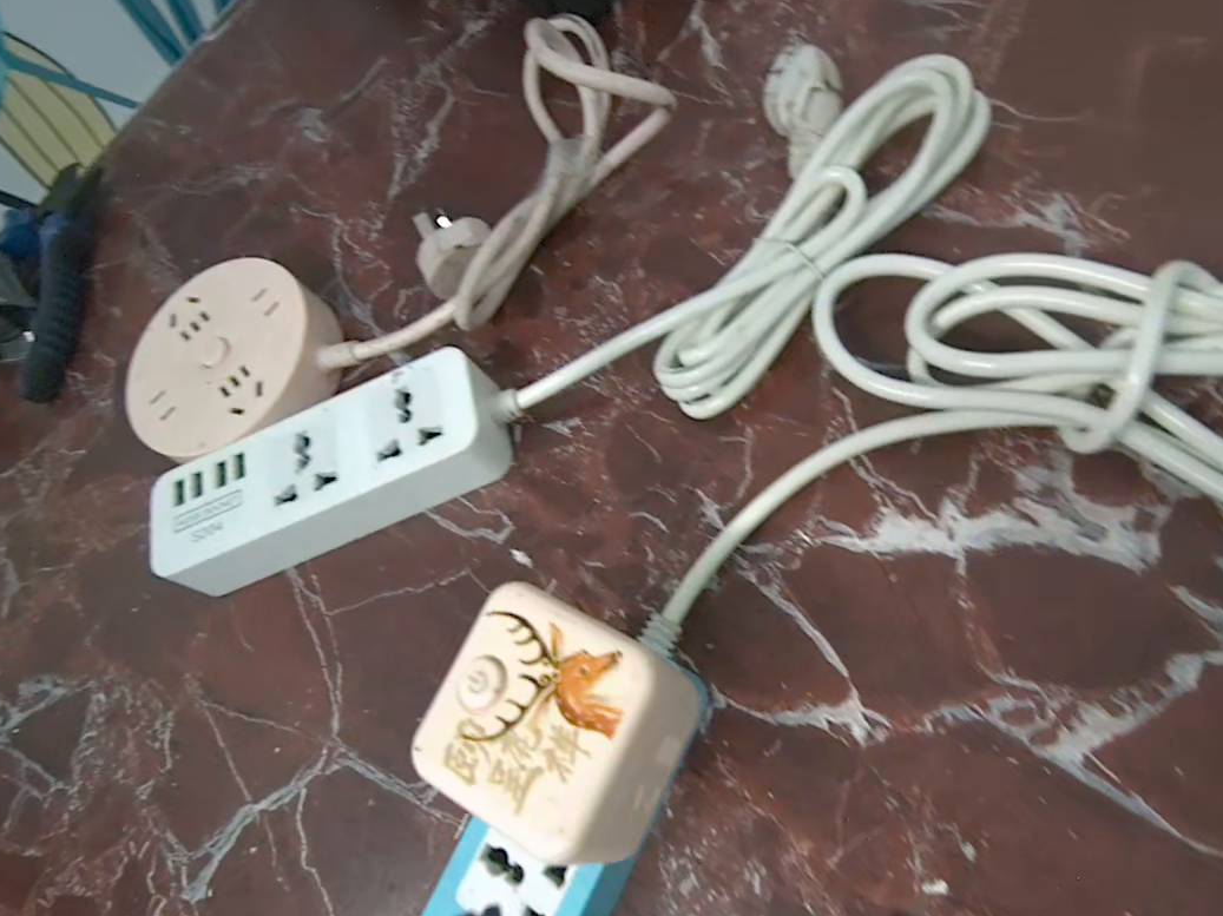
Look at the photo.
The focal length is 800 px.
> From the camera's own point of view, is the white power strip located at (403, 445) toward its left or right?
left
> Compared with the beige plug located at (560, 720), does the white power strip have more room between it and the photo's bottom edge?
yes
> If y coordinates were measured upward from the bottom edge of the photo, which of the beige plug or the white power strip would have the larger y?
the white power strip
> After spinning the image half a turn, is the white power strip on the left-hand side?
no
